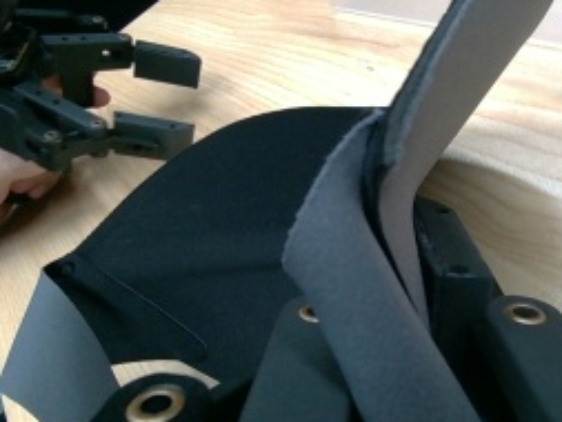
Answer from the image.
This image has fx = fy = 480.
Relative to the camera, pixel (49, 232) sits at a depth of 32.6 cm.
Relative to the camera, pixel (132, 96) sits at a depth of 39.9 cm.
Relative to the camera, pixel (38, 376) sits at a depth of 20.2 cm.
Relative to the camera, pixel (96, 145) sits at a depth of 25.9 cm.
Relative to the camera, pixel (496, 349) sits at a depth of 6.6 cm.
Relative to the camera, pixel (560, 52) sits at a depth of 20.8 cm.
